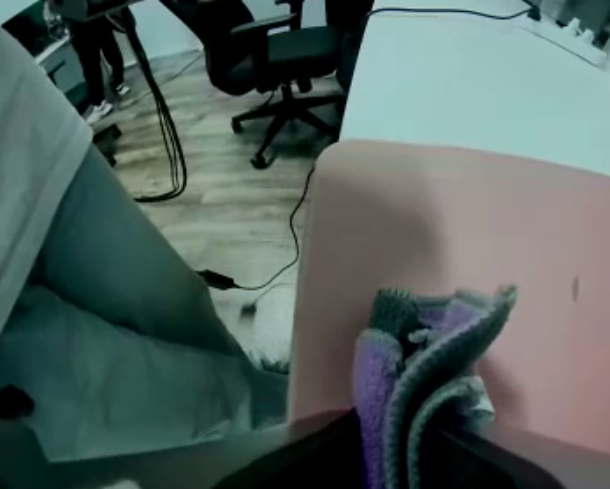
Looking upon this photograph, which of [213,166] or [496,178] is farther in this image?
[213,166]

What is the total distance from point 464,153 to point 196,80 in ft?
8.469

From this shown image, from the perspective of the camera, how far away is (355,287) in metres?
0.142

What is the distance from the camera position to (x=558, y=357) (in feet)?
0.304

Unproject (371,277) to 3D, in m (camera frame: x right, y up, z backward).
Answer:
(0.036, -0.018, -0.143)

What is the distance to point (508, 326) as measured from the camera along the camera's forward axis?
0.362 ft

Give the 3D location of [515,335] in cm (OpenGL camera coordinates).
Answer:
(11.2, -4.8, -10.7)

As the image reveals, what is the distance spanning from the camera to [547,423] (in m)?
0.078

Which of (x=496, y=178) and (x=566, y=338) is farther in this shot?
(x=496, y=178)

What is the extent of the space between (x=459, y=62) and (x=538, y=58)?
21.3 centimetres

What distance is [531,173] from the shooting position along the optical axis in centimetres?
16.4

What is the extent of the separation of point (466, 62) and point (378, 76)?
0.475 ft

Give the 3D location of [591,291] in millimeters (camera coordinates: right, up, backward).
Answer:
(183, -25, -104)

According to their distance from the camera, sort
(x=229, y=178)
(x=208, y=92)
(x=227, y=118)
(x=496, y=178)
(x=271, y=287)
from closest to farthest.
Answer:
(x=496, y=178) → (x=271, y=287) → (x=229, y=178) → (x=227, y=118) → (x=208, y=92)

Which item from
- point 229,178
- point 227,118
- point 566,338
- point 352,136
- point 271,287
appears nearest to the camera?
point 566,338

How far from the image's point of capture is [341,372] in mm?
120

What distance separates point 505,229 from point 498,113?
0.162 m

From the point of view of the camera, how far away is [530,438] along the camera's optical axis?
4.5 cm

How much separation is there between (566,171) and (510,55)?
304mm

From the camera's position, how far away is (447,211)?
6.18 inches

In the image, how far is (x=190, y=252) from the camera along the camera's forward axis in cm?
118.4

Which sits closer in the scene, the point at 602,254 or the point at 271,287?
the point at 602,254

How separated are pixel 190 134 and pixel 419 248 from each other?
6.054 feet
